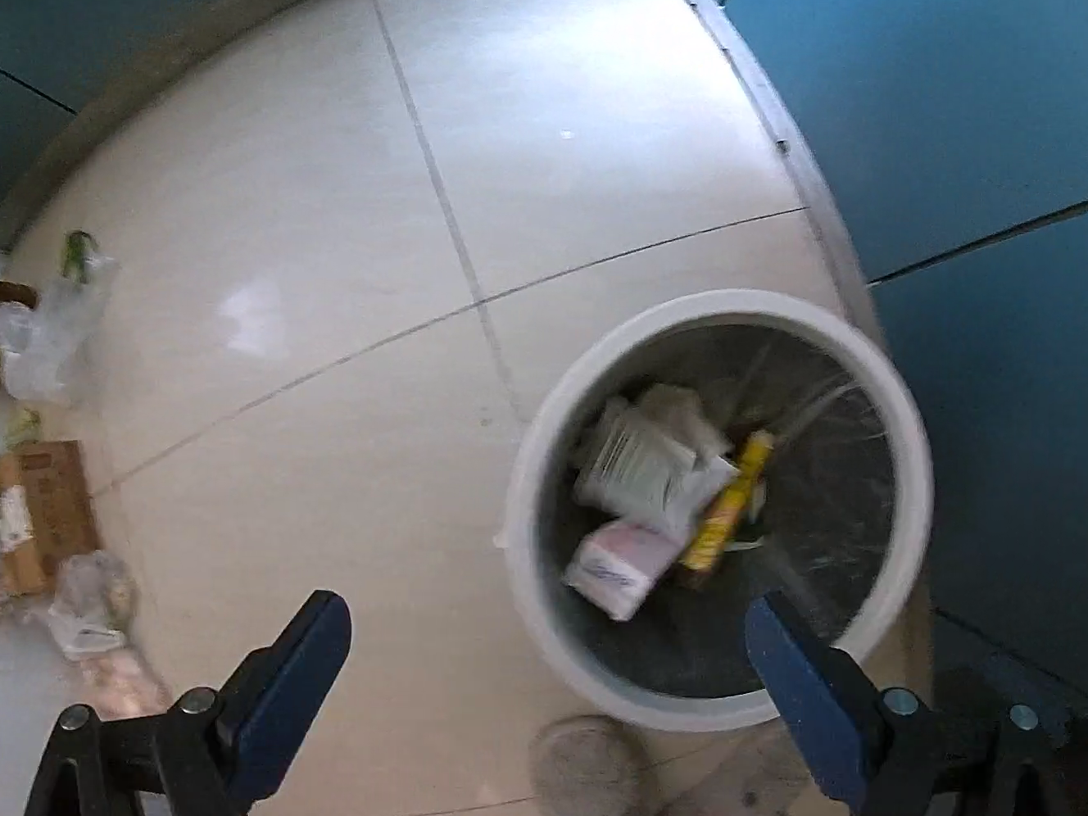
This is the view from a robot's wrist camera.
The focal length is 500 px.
- Edge to edge, how wide is the white-pink box at (615,563)? [cm]
- Around 4.9 centimeters across.
- Which of the two, the yellow box at (726,505) or the round white trash bin at (533,534), is further from the camera?
- The yellow box sits farther back.
- how far away is the white-pink box at (615,563) from the round white trash bin at (533,534)
[cm]
- About 5.5 centimeters apart.
